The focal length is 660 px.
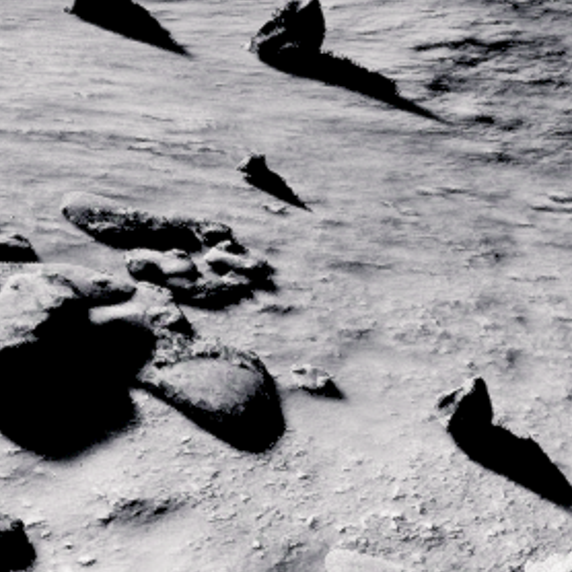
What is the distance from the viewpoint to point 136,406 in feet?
20.5

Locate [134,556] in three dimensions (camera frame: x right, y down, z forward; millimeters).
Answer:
(-1061, 1917, 4520)

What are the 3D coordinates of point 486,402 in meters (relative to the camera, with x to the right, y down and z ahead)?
(2.12, 1.25, 6.78)

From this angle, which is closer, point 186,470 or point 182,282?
point 186,470

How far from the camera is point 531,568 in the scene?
4.92 m

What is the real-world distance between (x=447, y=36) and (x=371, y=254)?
909 inches

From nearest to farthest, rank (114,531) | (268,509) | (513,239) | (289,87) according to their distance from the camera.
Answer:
(114,531), (268,509), (513,239), (289,87)

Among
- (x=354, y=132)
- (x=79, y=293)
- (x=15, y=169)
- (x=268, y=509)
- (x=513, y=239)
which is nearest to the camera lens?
(x=268, y=509)

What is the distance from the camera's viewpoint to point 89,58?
21.9 metres

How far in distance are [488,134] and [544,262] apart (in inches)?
364

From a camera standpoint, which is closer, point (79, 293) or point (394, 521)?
point (394, 521)

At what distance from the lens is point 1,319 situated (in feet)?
20.8

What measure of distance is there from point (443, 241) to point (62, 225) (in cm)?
713

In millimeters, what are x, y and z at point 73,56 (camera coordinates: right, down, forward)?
(-6648, -7087, 21810)

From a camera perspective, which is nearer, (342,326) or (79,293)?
(79,293)

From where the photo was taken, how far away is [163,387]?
21.2 ft

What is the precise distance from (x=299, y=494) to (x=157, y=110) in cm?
1417

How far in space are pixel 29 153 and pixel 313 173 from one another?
5979mm

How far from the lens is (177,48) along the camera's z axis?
2538 centimetres

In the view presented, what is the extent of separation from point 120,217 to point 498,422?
20.2 feet

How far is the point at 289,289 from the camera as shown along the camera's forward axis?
31.4 feet

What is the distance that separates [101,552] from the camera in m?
4.50

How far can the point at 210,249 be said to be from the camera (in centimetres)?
1009
